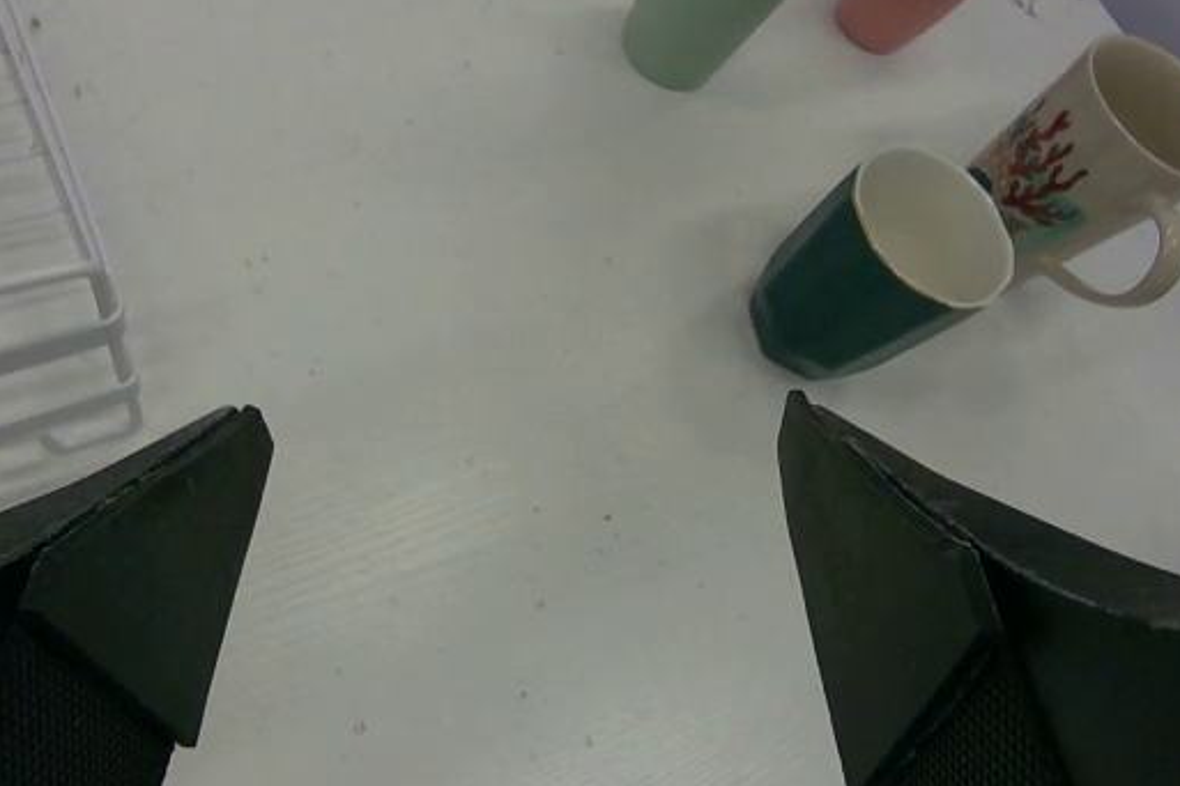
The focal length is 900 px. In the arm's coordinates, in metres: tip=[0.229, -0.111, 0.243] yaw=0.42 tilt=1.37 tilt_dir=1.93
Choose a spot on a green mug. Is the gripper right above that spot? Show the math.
Green mug: pixel (902, 253)
Where the gripper would land: (344, 673)
Error right in the image: about 0.217 m
Error up in the image: about 0.176 m
Image right, in the arm's axes = (cos(yaw), sin(yaw)) = (cos(0.42), sin(0.42)) = (0.913, 0.408)
Image up, in the arm's axes = (-sin(yaw), cos(yaw)) = (-0.408, 0.913)
Move = error right * image right + error up * image up = 0.217 * (0.913, 0.408) + 0.176 * (-0.408, 0.913) = (0.126, 0.249) m
Target = tip + move = (0.229, -0.111) + (0.126, 0.249) = (0.355, 0.138) m
Length of the move = sqrt(0.126^2 + 0.249^2) = 0.279 m
Lined up (within 0.02 m)? 0.279 >= 0.02, so no
